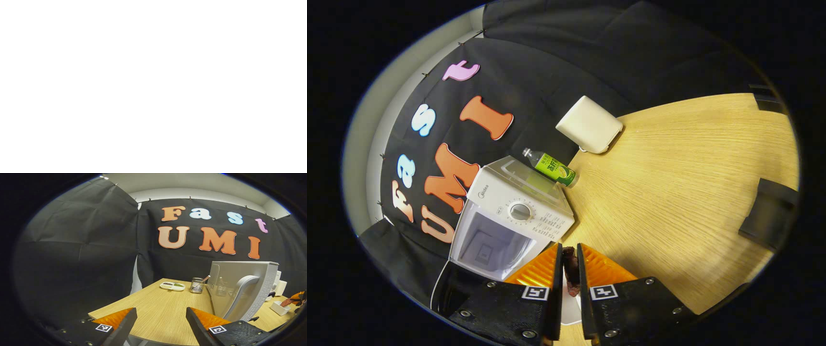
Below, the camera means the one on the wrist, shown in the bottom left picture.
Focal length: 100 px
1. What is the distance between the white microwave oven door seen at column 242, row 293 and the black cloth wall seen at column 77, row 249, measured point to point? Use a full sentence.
Going straight from the white microwave oven door seen at column 242, row 293 to the black cloth wall seen at column 77, row 249 covers 865 millimetres.
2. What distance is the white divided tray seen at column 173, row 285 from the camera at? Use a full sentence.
The white divided tray seen at column 173, row 285 appears at a camera distance of 678 millimetres.
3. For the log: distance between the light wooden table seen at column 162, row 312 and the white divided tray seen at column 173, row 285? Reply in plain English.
Straight-line distance, the light wooden table seen at column 162, row 312 to the white divided tray seen at column 173, row 285: 368 millimetres.
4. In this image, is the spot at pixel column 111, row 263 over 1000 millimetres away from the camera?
no
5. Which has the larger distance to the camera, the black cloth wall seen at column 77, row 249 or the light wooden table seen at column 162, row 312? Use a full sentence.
Of the pair the black cloth wall seen at column 77, row 249 and the light wooden table seen at column 162, row 312, the one farther out is the black cloth wall.
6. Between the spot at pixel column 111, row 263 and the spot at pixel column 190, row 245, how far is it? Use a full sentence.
The distance from the spot at pixel column 190, row 245 to the spot at pixel column 111, row 263 is 766 millimetres.
